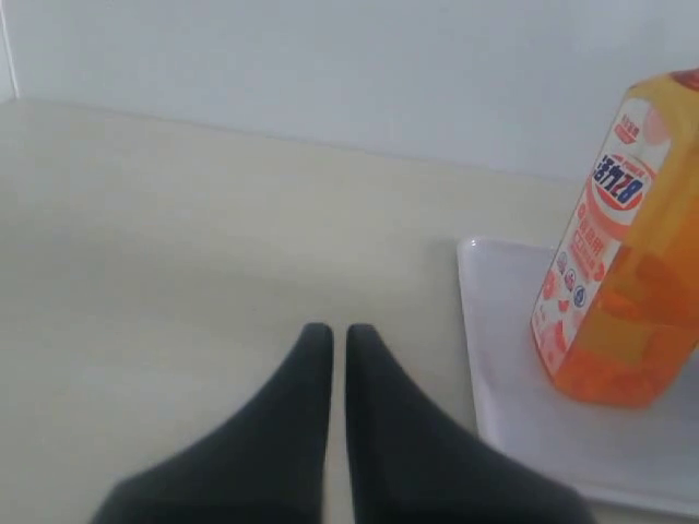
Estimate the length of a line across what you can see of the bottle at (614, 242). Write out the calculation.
Actual size ~ 18.7 cm
Edges: (614, 119), (614, 404)
Apparent size = 404 - 119 = 285 px
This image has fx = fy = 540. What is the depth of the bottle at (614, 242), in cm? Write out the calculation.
Distance = focal length * actual size / apparent size = 540 * 18.7 / 285 = 35.4 cm
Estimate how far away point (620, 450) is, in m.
0.336
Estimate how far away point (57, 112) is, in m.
0.651
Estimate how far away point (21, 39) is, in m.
0.622
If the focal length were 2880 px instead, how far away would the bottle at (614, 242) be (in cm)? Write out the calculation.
Distance = focal length * actual size / apparent size = 2880 * 18.7 / 285 = 189.0 cm
